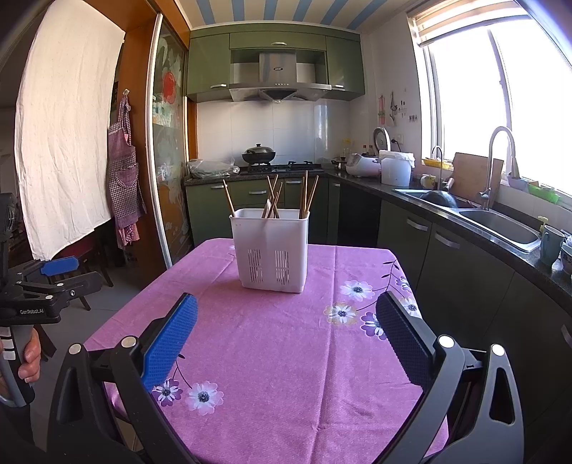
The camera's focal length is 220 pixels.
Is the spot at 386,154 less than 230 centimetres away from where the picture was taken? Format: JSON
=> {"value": true}
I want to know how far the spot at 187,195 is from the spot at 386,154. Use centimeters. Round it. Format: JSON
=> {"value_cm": 159}
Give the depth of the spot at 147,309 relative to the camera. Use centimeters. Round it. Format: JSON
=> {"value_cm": 37}
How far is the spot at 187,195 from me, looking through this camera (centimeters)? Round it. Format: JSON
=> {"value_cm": 177}
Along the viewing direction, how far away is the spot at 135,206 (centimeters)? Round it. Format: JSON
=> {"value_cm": 119}
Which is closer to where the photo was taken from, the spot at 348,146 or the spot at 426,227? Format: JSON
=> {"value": "spot at 426,227"}
